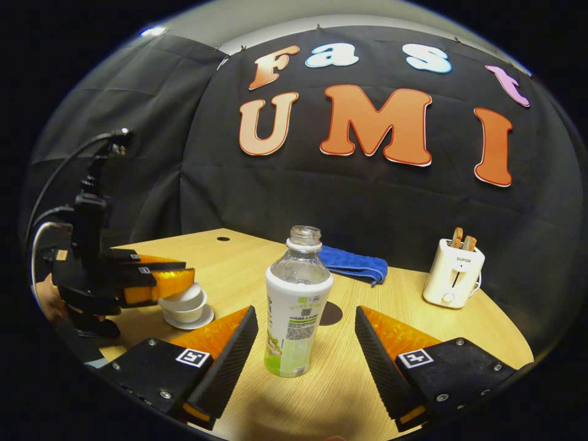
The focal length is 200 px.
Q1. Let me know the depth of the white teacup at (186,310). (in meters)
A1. 0.21 m.

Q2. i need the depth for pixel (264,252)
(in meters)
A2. 0.63 m.

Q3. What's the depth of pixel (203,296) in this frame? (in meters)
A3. 0.24 m.

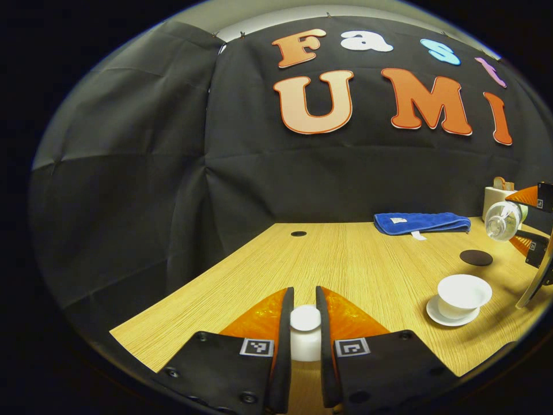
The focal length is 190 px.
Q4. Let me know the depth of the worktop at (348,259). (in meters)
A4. 0.40 m.

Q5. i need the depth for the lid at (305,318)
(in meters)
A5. 0.10 m.

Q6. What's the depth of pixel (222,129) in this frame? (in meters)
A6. 0.68 m.

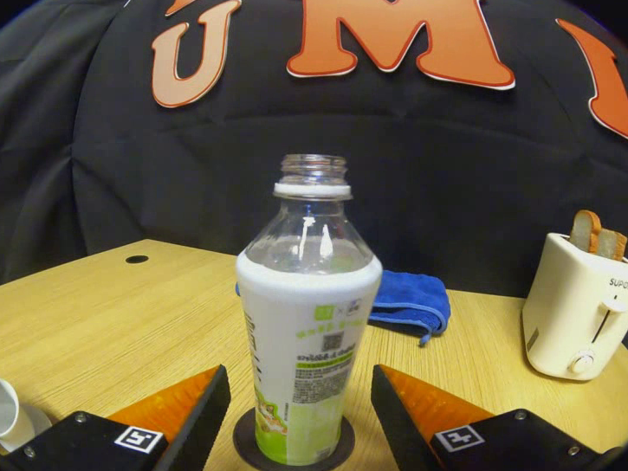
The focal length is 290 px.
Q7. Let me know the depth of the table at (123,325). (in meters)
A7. 0.28 m.

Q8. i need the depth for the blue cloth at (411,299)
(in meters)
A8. 0.33 m.

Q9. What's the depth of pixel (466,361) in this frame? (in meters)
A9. 0.25 m.

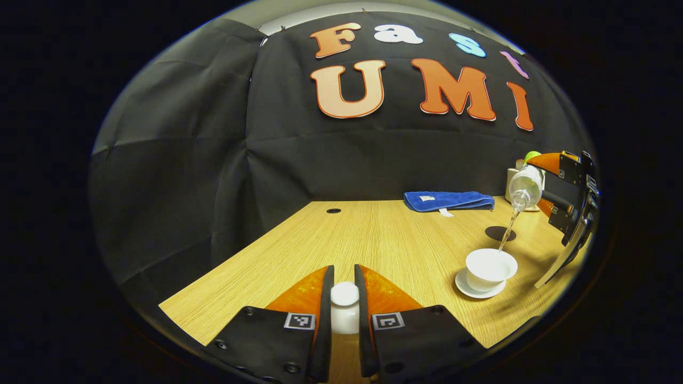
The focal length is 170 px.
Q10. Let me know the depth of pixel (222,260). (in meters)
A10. 0.48 m.

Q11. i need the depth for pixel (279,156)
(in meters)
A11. 0.68 m.

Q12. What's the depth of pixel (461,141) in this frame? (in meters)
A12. 0.54 m.

